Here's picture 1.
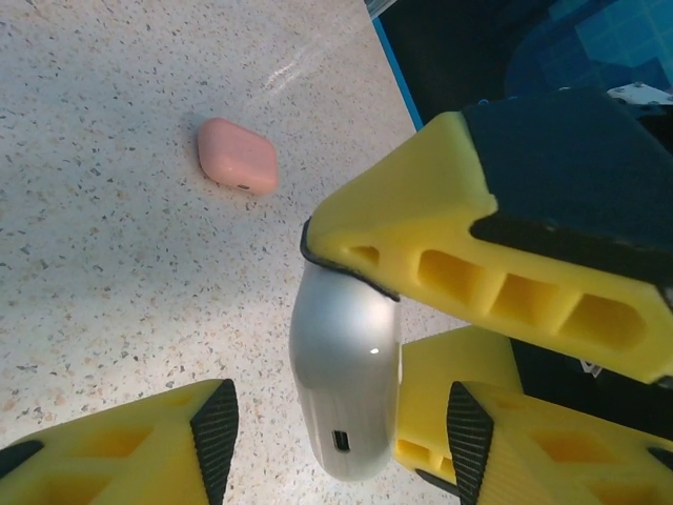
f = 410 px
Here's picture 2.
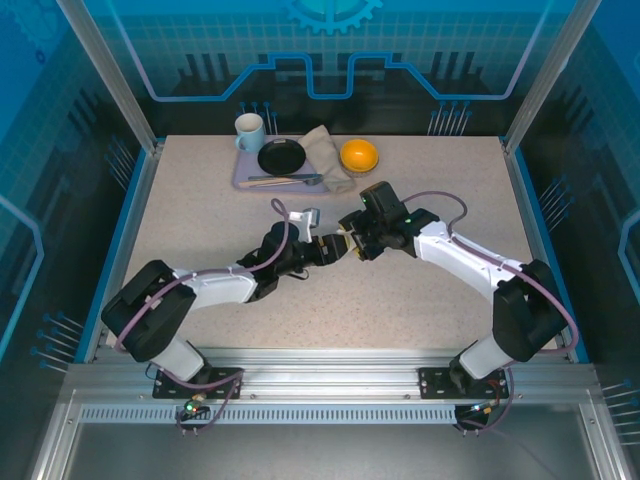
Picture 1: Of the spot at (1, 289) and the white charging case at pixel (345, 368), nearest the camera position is the white charging case at pixel (345, 368).
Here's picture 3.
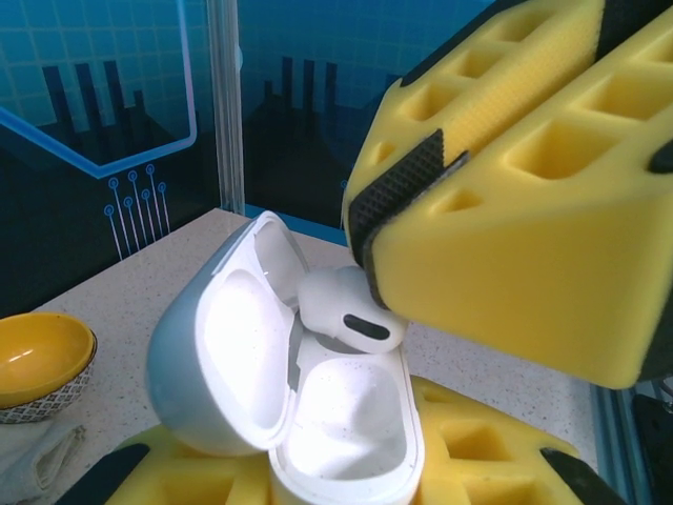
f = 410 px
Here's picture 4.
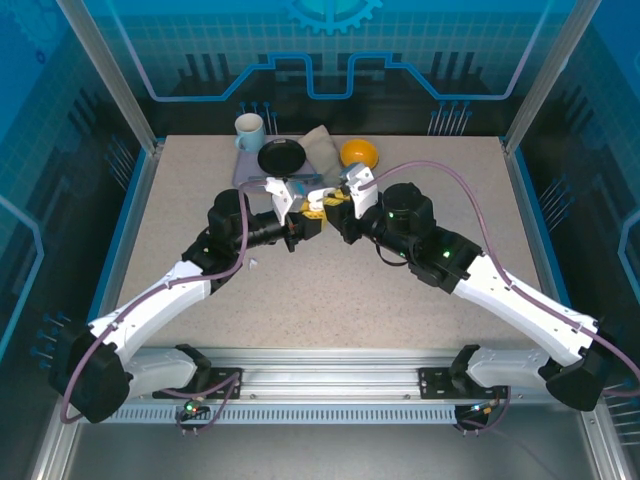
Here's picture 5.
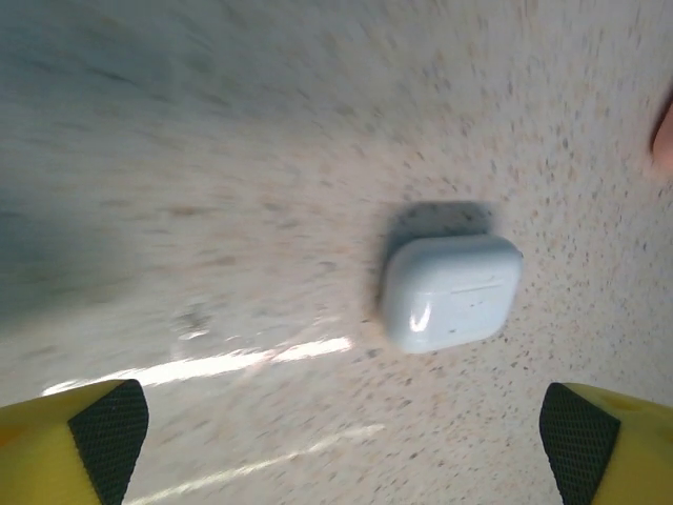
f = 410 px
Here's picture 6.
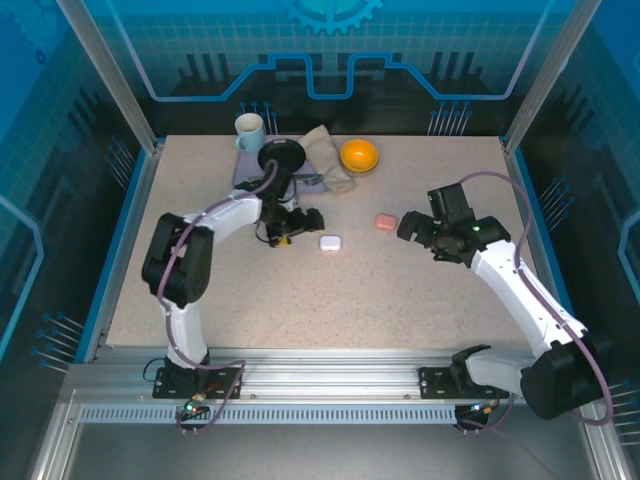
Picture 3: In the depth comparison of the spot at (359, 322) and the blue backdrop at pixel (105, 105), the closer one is the spot at (359, 322).
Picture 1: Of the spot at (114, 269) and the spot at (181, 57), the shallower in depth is the spot at (114, 269).
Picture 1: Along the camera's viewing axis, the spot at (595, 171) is 2.5 inches out.
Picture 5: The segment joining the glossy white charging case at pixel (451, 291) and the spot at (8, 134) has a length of 5.2 inches.
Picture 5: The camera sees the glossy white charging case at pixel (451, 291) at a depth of 5.7 inches.
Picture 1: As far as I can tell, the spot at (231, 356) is 9.1 inches from the camera.
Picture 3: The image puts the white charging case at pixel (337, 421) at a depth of 2.4 inches.
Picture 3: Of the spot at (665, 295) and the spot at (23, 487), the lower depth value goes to the spot at (665, 295).
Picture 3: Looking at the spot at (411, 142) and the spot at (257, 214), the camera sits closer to the spot at (411, 142).
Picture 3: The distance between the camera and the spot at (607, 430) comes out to 17.9 inches.
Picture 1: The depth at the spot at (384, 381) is 3.1 inches.
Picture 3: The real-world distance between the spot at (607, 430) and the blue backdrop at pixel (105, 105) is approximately 30.2 inches.
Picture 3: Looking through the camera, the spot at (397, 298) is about 2.4 inches away.
